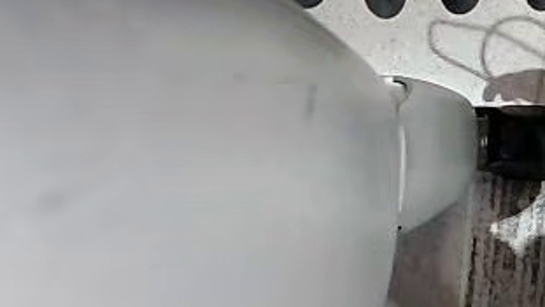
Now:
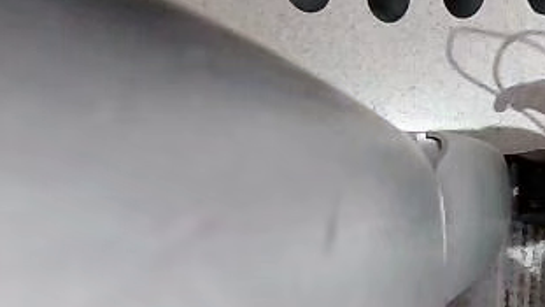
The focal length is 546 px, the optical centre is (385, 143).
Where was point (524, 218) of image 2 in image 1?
[492, 168]
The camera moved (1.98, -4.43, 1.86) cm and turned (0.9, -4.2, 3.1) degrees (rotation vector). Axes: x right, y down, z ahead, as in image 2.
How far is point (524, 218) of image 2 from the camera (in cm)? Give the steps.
In image 1: (492, 168)
Lens distortion: small
Without the rotation = (492, 168) rotated by (-0.9, 4.2, -3.1) degrees = (536, 170)
Shift in y = 170 − 218 = -48 px
Pixels from centre = 170 − 143 = 27 px
Depth = (focal length × move down − pixels from centre × move ahead) / shift = (546 × (-4.43) − 27 × 1.86) / (-48) = (-2418.78 − 50.22) / (-48) = -2469 / (-48) = 51.4 cm
